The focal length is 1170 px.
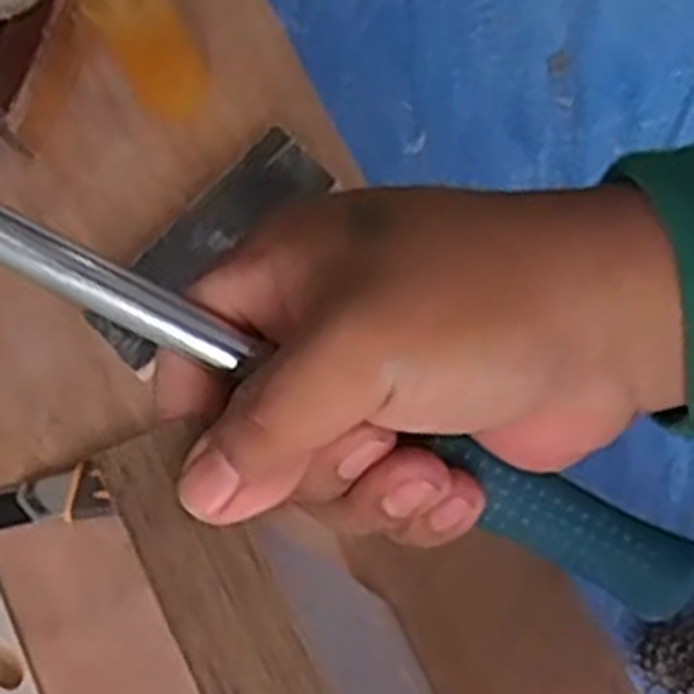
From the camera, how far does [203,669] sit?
0.906ft

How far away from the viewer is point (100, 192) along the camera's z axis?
2.532 feet

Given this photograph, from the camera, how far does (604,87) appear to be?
1400 millimetres

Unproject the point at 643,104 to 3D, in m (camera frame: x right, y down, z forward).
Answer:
(0.346, -0.279, 1.390)

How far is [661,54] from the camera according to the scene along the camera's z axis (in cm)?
140.7

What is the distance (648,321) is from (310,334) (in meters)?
0.079

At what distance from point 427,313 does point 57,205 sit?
575mm

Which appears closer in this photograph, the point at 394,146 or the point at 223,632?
the point at 223,632

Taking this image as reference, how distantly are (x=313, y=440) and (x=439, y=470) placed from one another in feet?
0.115

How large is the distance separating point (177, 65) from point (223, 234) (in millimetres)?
102

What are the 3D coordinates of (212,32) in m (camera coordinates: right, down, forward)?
(-0.087, -0.204, 0.804)

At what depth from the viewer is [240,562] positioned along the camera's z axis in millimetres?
281

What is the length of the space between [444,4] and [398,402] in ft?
4.231

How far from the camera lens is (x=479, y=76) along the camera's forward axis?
144.3 centimetres

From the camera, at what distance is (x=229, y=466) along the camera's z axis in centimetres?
27.8

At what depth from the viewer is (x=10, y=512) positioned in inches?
28.96

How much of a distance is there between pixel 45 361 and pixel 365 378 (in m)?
0.538

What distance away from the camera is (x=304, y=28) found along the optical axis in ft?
4.987

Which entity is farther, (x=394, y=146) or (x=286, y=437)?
(x=394, y=146)

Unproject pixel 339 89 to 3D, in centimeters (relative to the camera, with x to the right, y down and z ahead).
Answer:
(-0.7, -31.1, 148.1)
